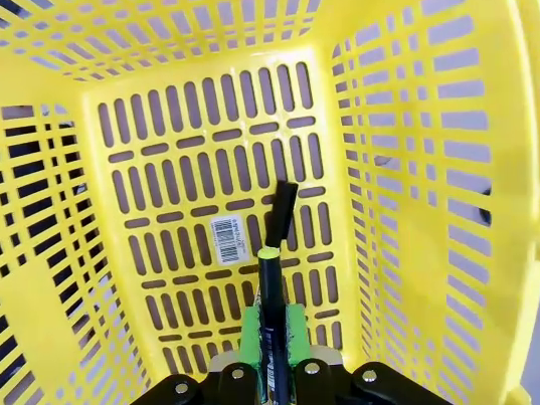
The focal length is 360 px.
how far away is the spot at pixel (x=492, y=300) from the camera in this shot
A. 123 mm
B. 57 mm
A

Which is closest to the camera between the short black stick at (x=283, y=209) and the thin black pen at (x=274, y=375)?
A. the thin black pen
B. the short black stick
A

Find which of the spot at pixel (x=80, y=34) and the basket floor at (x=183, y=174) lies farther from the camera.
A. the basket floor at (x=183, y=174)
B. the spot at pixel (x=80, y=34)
A

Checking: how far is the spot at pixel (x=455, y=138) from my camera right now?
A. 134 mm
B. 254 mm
A

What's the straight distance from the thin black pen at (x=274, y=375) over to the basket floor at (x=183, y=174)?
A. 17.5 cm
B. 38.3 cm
A

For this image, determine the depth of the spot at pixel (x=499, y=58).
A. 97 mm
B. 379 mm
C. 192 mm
A

